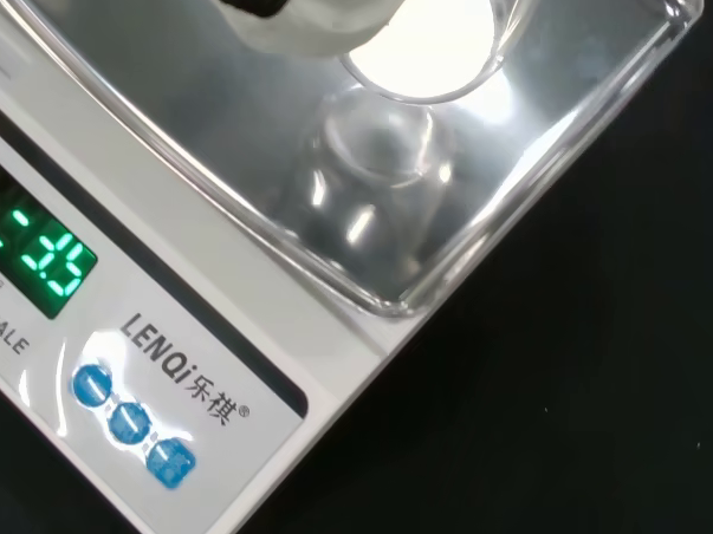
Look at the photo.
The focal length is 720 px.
Where along the depth axis is the pan near (185,106), counting from the camera? Tell me briefly. -> Somewhere near 0.202 m.
how far apart the pan near (185,106) and point (196,226)
Answer in a sentence. -> The distance is about 0.034 m.
For the log: distance between point (579,169) and point (252,280)? Tell me briefly. -> Best guess: 0.157 m.
Could you estimate how far point (252,280) is from the camera? Tell me briefly. -> 0.206 m.
What margin of depth does point (579,169) have over point (196,226)? Tell me briefly. -> Around 0.088 m, I think.
What's the distance to point (537,47) from the camera position? Answer in a sentence. -> The camera is 0.225 m from point (537,47).
Which is closest to the camera between point (224,82) and point (290,501)? Answer in a sentence. -> Point (224,82) is in front.
Find the distance between point (190,293) and the camera. Answer in a sentence. -> It's about 0.207 m away.
